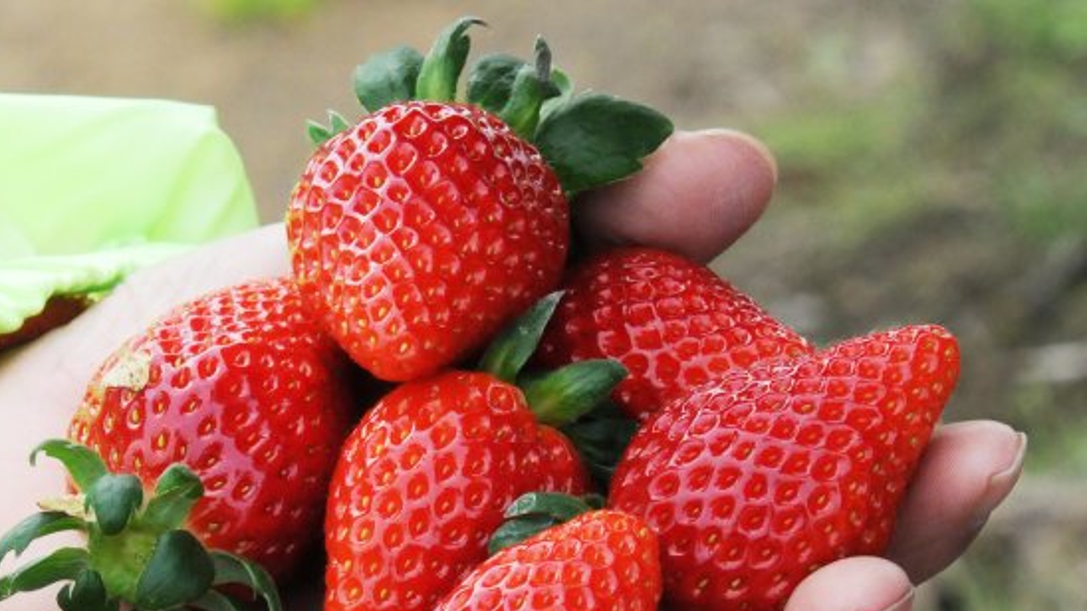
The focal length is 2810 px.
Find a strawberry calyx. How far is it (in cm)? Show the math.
Position in the image: (518, 100)
Endpoints: (363, 64), (661, 143)
Span in the image = √((661 − 363)² + (143 − 64)²) = 308 px
Real span ≈ 4.4 cm
Depth = focal length × real span / span in the image = 2810 × 4.4 / 308 = 40.1 cm
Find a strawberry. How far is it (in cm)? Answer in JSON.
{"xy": [199, 481], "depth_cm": 36.1}
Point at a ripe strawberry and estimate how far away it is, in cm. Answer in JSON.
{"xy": [441, 492], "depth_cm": 35.8}
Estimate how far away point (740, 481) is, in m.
0.36
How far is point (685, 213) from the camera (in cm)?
40.9
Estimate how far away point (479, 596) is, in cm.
34.0
